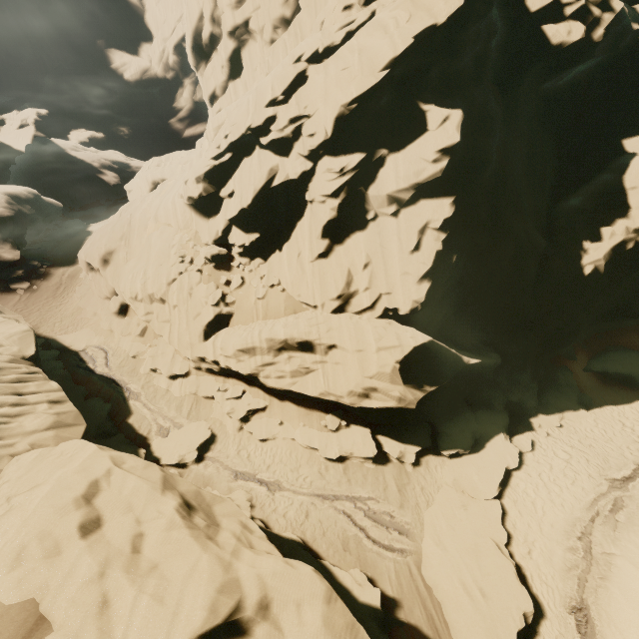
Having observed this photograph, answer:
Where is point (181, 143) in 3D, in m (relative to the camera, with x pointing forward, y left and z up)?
(72.69, 31.46, 40.09)

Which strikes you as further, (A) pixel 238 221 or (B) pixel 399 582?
(A) pixel 238 221

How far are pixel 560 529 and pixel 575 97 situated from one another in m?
20.5

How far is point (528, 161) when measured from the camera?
15875 millimetres

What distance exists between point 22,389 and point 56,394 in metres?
1.16

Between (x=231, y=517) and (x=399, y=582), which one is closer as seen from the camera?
(x=231, y=517)

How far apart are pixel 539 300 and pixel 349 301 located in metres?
9.65

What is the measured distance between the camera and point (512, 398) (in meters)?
17.5

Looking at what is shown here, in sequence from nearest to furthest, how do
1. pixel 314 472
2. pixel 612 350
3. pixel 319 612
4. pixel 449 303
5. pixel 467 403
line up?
pixel 319 612, pixel 314 472, pixel 449 303, pixel 467 403, pixel 612 350

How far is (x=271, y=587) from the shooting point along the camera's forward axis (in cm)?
802

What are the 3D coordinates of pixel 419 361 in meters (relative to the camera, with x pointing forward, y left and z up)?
(15.23, -4.78, -2.02)

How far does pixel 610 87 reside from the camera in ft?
52.6

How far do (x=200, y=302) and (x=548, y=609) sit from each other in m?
19.7

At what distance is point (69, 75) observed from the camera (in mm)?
67938

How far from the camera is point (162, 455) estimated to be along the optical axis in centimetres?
1477

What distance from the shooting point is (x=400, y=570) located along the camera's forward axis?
11422mm

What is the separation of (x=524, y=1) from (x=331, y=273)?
49.9 feet

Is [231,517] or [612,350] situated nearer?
[231,517]

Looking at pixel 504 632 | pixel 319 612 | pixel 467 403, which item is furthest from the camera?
pixel 467 403

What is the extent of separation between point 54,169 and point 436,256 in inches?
2231

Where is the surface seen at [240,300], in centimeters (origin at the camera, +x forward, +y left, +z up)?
(1847, 459, 113)

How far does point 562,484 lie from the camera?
13672mm

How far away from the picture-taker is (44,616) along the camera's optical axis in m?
6.25
